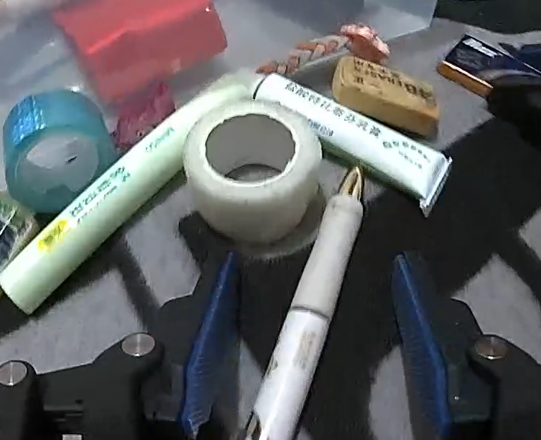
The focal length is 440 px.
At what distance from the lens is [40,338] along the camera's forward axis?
4.76 inches

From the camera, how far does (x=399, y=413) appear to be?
107 millimetres

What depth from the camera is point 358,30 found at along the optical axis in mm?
160

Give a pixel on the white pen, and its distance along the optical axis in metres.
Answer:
(319, 306), 0.113 metres

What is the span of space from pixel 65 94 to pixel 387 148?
0.11 meters

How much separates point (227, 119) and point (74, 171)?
0.172 ft

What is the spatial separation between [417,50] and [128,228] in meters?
0.15

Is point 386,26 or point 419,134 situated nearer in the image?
point 419,134

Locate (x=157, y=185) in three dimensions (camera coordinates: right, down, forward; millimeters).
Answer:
(-37, -11, 139)

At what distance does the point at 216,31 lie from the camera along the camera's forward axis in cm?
14.1

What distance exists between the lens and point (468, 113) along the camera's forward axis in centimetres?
16.2

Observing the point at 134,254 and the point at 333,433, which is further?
the point at 134,254

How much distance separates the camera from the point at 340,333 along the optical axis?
0.394 ft

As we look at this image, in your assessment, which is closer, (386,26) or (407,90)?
(407,90)

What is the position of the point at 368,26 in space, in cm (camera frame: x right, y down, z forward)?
(4.1, -8.3, 17.4)

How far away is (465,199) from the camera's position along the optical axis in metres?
0.14

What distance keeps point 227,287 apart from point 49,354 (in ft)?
0.21

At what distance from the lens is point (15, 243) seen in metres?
0.13
